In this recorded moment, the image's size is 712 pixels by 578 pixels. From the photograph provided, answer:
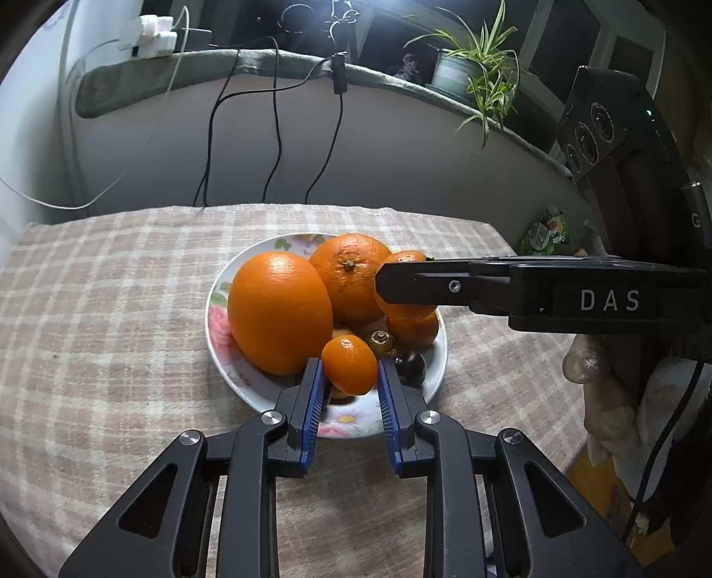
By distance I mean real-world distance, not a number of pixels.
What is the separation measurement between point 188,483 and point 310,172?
0.47 metres

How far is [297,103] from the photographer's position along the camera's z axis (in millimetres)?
339

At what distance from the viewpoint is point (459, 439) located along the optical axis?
6.6 centimetres

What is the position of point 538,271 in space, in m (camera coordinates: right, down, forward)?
(0.050, -0.006, 0.060)

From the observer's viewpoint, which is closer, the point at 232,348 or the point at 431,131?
the point at 232,348

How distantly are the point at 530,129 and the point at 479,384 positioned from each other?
1.89m

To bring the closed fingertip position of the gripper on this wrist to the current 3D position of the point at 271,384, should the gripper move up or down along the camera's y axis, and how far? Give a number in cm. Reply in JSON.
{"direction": "down", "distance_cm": 1.9}

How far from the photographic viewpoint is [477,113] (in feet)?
1.33

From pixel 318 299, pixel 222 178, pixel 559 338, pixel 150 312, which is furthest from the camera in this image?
pixel 222 178

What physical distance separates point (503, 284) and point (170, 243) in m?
0.28

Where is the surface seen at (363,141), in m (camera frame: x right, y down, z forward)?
(0.022, -0.263, 0.417)

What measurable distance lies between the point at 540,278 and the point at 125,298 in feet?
0.89

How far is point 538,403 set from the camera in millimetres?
213

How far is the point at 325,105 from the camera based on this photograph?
353mm

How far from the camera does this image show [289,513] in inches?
4.63

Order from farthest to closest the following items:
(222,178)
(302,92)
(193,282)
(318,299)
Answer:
(222,178) → (302,92) → (193,282) → (318,299)

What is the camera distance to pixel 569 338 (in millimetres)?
301

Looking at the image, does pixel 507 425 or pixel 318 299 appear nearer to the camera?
pixel 318 299

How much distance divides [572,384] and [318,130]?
1.694 ft

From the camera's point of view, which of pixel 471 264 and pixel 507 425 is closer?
pixel 471 264

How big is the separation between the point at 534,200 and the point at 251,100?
75.9cm

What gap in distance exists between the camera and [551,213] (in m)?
0.66

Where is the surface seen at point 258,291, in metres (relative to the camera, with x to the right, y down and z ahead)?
(-0.049, -0.002, 0.139)

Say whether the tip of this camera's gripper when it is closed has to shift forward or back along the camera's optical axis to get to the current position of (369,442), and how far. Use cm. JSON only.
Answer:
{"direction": "forward", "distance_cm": 3.0}

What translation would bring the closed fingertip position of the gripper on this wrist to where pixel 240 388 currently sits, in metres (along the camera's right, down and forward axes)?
(-0.060, 0.016, 0.004)

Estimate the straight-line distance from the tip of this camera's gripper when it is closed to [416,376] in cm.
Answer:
5.5

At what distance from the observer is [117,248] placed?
0.670ft
